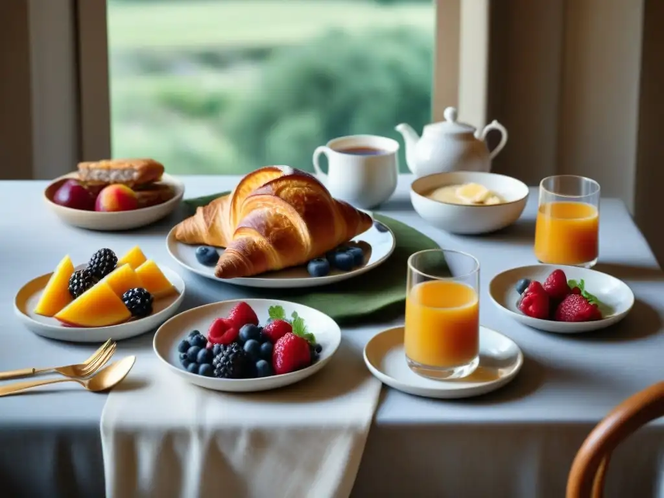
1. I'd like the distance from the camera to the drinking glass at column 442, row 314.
Approx. 1.26 metres.
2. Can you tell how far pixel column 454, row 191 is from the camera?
Approx. 1.69 metres.
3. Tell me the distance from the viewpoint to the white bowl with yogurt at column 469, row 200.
Approx. 1.65 metres.
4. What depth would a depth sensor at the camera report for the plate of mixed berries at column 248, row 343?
Approx. 1.25 metres.
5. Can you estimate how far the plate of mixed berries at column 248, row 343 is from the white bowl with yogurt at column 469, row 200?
Approx. 0.49 metres.
